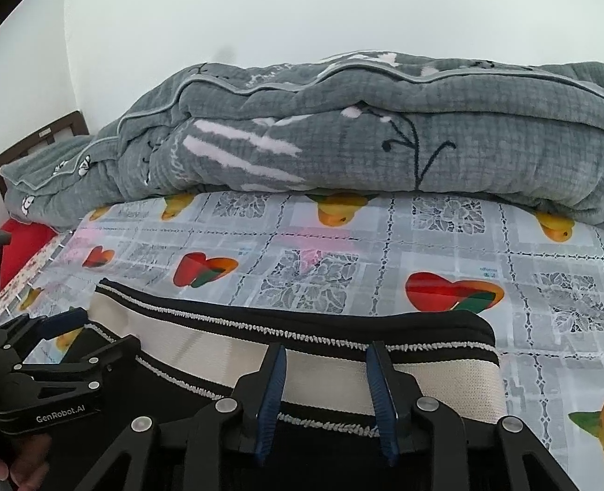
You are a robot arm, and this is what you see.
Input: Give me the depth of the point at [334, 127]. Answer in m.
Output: Approximately 0.268 m.
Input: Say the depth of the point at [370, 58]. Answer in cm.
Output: Approximately 28.2 cm.
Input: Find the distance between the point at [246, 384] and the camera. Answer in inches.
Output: Approximately 3.4 in.
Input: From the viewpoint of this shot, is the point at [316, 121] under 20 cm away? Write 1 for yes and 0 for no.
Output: 0
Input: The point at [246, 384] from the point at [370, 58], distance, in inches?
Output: Approximately 13.6 in.
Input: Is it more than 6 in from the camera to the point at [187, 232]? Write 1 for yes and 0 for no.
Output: 1
